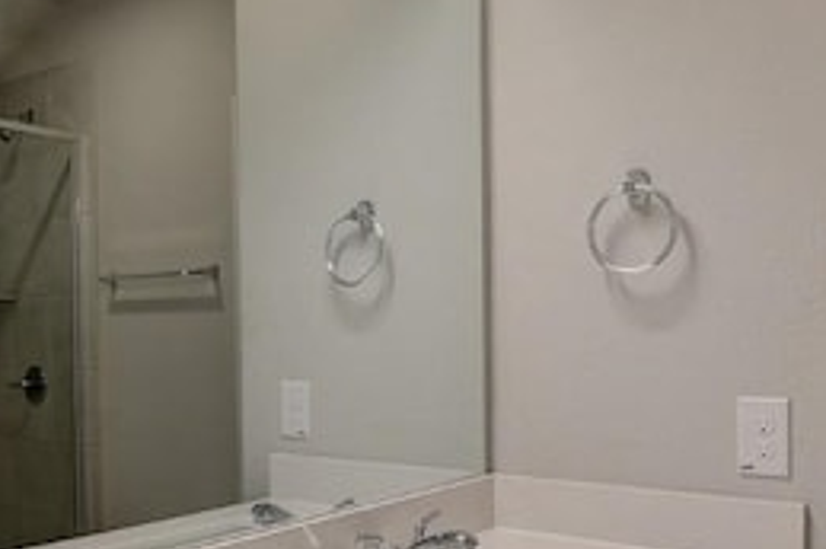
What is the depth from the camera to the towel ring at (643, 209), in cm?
159.5
